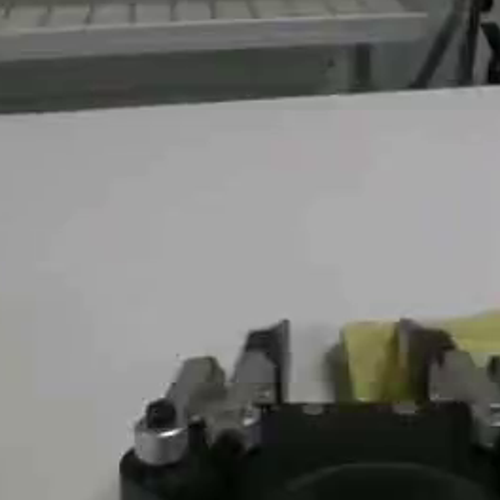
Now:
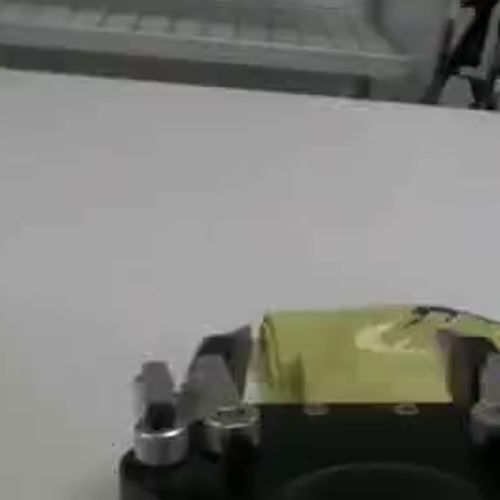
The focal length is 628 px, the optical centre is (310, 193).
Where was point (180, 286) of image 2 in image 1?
out of view
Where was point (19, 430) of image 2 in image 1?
out of view
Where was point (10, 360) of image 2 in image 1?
out of view
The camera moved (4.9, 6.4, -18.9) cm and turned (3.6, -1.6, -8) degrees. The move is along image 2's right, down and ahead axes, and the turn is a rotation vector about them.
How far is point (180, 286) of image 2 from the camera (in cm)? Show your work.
Same point in image 1: out of view, so can't triangulate
Depth ≈ 33.0 cm
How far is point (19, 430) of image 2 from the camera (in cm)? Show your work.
Same point in image 1: out of view, so can't triangulate
Depth ≈ 23.5 cm
